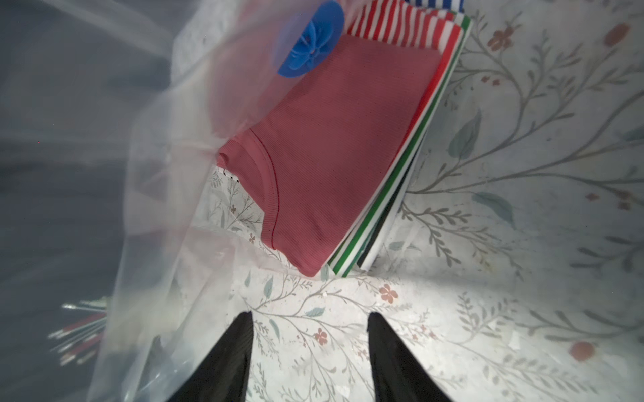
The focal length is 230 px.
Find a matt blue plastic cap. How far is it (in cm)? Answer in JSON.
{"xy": [310, 38], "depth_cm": 13.4}
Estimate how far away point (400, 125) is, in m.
0.15
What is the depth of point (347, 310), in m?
0.21
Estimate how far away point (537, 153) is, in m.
0.13
